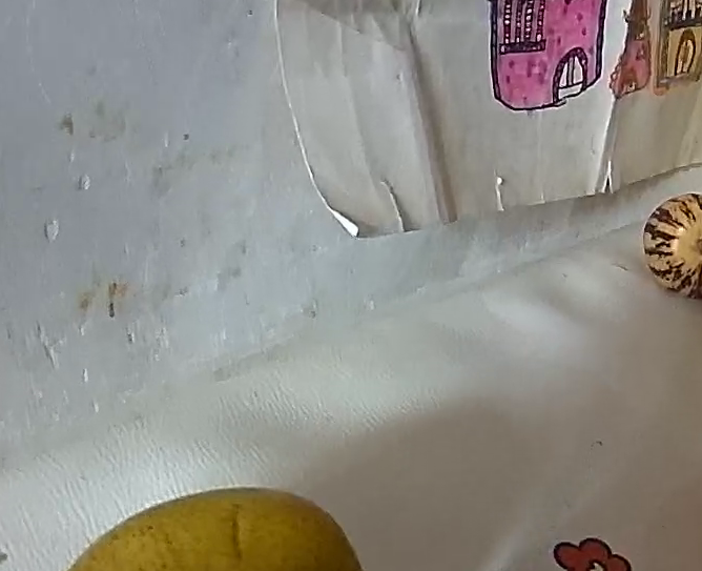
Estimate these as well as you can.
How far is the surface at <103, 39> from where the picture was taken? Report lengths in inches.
7.0 inches
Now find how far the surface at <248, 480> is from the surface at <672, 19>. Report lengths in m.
0.321 meters
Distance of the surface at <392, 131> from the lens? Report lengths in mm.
236 millimeters
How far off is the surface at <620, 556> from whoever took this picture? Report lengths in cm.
19.7 centimeters
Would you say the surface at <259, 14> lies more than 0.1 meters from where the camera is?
Yes
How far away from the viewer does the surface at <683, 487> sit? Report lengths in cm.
22.8 centimeters
